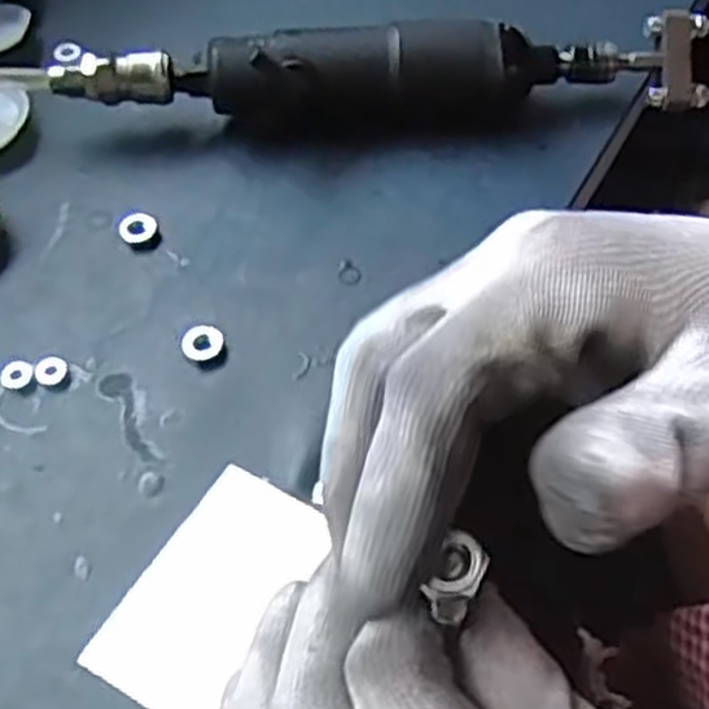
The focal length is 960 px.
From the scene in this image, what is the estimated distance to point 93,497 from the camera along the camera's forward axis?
0.33 meters

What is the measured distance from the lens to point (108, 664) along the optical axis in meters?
0.30

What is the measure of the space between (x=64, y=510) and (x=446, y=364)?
19.3 cm

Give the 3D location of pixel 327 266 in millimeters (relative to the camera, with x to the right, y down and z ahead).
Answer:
(-10, -35, 382)

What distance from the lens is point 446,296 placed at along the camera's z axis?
0.658 feet

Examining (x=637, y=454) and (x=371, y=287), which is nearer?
(x=637, y=454)

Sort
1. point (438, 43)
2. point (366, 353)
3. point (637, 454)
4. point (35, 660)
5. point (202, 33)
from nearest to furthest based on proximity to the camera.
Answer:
point (637, 454)
point (366, 353)
point (35, 660)
point (438, 43)
point (202, 33)

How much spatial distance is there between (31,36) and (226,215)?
0.15 meters

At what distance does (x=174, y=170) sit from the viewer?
16.40 inches

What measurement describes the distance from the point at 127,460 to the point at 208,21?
25.2cm

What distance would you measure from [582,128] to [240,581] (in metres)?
0.25

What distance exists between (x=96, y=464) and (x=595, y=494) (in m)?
0.23

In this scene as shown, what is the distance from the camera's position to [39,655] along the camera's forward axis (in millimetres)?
303

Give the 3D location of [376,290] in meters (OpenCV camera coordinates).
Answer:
(0.009, -0.025, 0.375)

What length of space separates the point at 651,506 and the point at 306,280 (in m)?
0.23

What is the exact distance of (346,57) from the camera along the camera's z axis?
39.5cm

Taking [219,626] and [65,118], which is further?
[65,118]

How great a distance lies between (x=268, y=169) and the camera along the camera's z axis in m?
0.41

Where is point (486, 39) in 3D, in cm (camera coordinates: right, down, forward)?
(5.7, -13.5, 40.0)

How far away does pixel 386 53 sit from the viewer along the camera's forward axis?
1.298 feet

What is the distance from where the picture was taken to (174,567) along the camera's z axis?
316 mm

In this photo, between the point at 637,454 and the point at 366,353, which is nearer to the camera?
the point at 637,454

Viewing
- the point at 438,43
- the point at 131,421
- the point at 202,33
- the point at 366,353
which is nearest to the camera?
the point at 366,353
